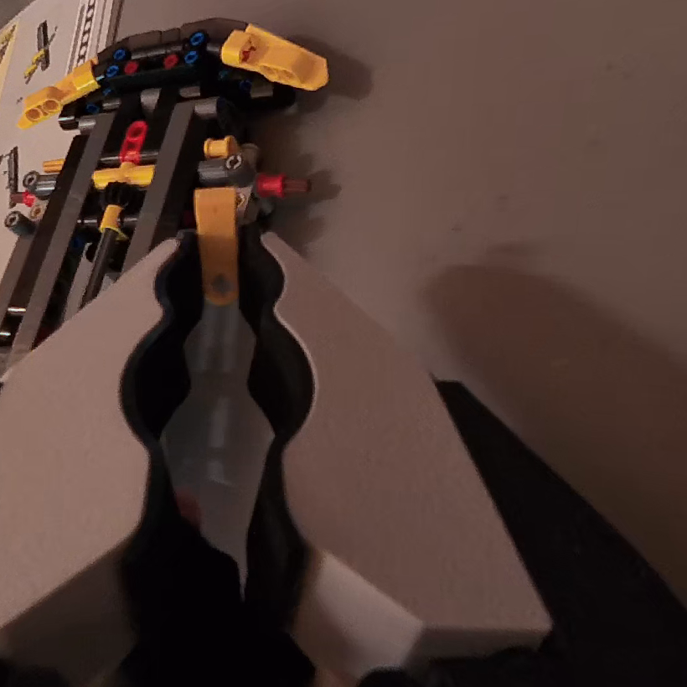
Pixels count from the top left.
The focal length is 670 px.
Prompt: Checking: how far is the spot at pixel <90, 161> from my camera right now? Use centimeters. A rough figure will do. Don't use digits.
Response: Twenty-one centimetres.

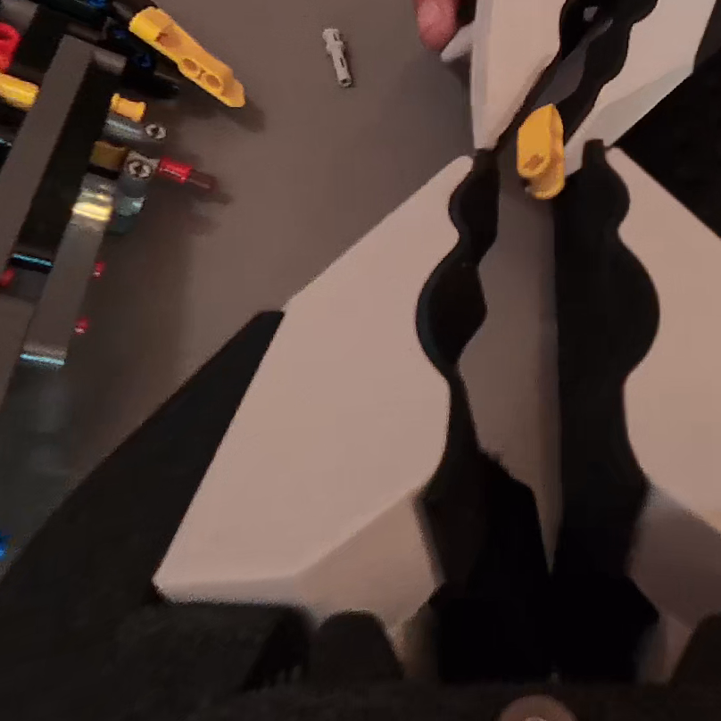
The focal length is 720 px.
Prompt: Checking: how far is the spot at pixel <607, 585> from my camera right now? Use centimeters. A rough figure will do. Don't use digits.
Response: Nineteen centimetres.

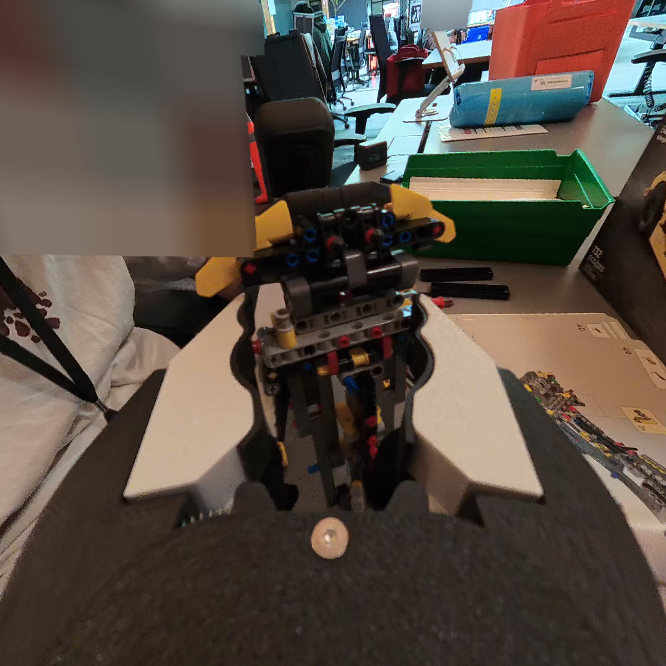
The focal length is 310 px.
Prompt: Checking: how far is the spot at pixel <664, 81> from my camera right now? Use centimeters. A rough figure will do. Don't use digits.
Response: Three hundred fifteen centimetres.

